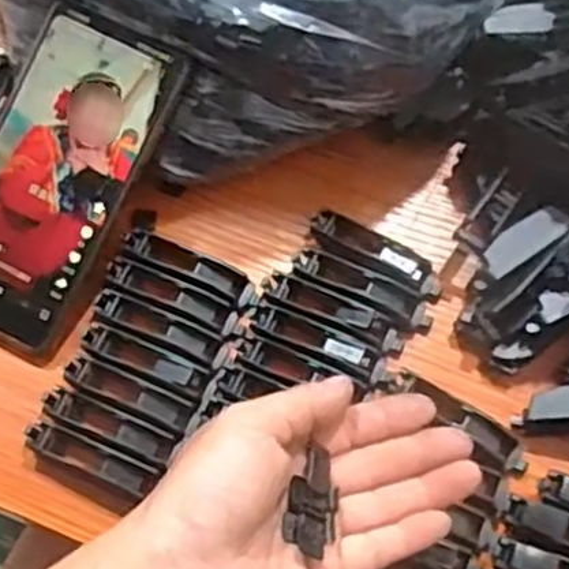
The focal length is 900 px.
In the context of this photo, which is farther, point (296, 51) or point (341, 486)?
point (296, 51)

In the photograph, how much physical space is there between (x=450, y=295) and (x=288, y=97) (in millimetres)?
132

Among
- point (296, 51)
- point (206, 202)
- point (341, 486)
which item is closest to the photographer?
point (341, 486)

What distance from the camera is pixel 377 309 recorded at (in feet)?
1.496

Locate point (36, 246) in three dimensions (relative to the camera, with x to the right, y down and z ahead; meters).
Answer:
(-0.125, -0.019, 0.443)

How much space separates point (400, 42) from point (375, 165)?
95 millimetres

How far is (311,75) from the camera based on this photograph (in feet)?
1.428

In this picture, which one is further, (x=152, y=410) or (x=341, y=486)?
(x=152, y=410)

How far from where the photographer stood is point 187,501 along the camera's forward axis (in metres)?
0.310

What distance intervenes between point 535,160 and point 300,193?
0.123 meters

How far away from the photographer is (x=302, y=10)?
0.422 meters

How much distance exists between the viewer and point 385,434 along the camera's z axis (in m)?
0.373

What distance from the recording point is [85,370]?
0.436 meters

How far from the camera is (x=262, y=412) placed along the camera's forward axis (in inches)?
13.37

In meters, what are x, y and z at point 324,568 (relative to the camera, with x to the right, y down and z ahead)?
(0.015, 0.110, 0.341)

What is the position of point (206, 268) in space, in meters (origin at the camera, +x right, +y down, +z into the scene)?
(-0.041, -0.008, 0.465)

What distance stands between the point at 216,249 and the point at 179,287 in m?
0.033

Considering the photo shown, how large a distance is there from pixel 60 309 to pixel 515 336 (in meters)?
0.225

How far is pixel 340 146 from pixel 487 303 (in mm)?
129

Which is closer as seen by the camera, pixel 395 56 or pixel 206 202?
pixel 395 56

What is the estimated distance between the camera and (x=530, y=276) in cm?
44.7

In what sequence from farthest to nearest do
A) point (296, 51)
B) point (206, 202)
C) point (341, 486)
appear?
point (206, 202), point (296, 51), point (341, 486)

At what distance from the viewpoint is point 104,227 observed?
443 millimetres
